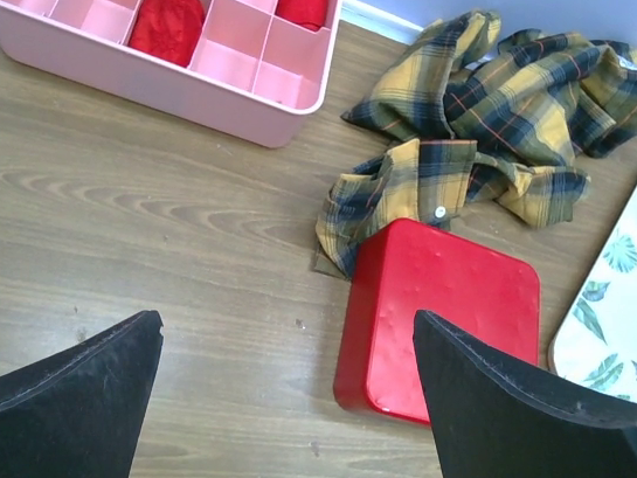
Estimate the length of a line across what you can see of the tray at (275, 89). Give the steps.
True span ≈ 29.0 cm
Edge pixels: (21, 62), (330, 62)
Span in the image = 330 − 21 = 309 px
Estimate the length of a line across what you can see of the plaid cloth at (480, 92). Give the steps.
True span ≈ 23.2 cm
Edge pixels: (461, 17), (510, 209)
Span in the image = √((510 − 461)² + (209 − 17)²) = 198 px
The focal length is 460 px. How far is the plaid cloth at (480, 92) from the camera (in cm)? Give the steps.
Depth = focal length × true span ÷ span in the image = 460 × 23.2 ÷ 198 = 53.9 cm
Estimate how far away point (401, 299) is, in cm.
41.2
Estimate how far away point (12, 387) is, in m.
0.087
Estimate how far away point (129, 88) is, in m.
0.433
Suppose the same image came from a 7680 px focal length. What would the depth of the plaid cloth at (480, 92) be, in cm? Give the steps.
Depth = focal length × true span ÷ span in the image = 7680 × 23.2 ÷ 198 = 899.9 cm
